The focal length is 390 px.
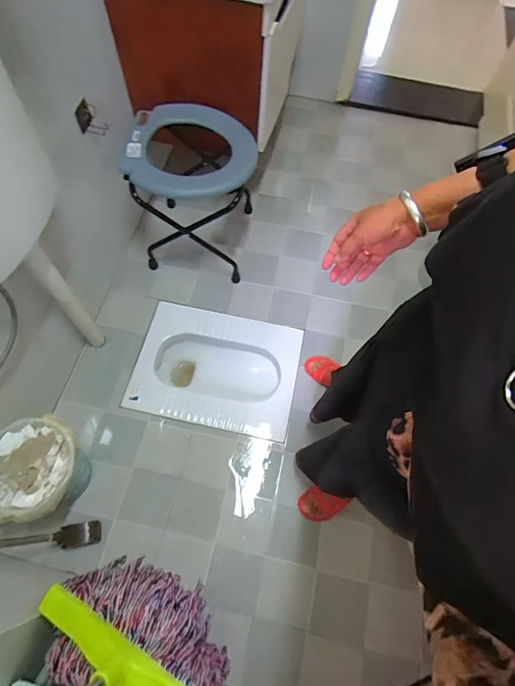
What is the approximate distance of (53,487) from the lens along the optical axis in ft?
3.190

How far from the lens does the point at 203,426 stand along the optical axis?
4.299 feet

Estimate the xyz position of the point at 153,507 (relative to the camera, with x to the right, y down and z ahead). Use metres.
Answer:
(-0.316, 0.500, 1.173)

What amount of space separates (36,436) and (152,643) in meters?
0.602

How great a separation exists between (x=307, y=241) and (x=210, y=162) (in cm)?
51.3

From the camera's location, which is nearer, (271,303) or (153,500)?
(153,500)

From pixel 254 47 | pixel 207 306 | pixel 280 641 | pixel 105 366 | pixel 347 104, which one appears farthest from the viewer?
pixel 347 104

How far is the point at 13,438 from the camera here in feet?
3.329

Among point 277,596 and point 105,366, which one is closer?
point 277,596

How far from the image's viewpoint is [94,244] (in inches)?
55.65

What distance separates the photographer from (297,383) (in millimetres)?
1422

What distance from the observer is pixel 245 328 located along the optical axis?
4.918 feet

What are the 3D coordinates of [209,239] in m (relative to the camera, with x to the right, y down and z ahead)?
(-0.209, -0.454, 1.692)

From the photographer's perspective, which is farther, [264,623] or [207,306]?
[207,306]

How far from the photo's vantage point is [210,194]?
1.239 metres

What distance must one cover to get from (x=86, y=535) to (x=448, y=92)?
9.151 feet

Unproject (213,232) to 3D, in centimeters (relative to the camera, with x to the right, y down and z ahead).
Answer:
(-18.8, -47.7, 167.2)

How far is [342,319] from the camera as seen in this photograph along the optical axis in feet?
4.894

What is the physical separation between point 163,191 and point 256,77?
0.536m

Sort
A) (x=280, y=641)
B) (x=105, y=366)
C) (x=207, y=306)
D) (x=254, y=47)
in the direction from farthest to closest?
(x=207, y=306)
(x=105, y=366)
(x=254, y=47)
(x=280, y=641)

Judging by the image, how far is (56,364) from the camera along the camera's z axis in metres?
1.227

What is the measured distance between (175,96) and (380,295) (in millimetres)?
1150

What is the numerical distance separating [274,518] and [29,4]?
1.646 meters
